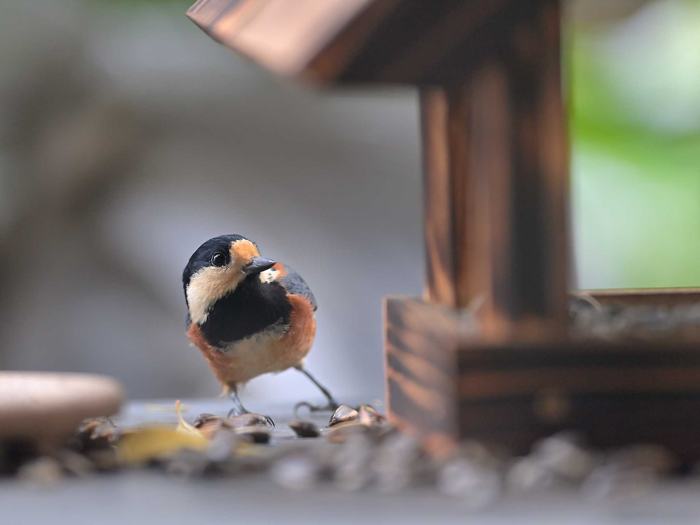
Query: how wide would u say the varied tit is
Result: 5.2 cm
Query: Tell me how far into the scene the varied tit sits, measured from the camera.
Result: 51.8 cm
